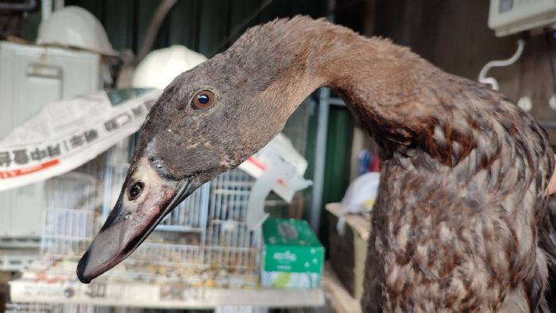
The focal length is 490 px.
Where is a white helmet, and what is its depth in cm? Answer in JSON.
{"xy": [75, 31], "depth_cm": 138.3}
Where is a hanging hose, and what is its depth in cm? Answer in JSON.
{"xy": [500, 64], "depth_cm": 104.1}
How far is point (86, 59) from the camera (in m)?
1.399
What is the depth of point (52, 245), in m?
1.224
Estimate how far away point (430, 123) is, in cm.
63.1
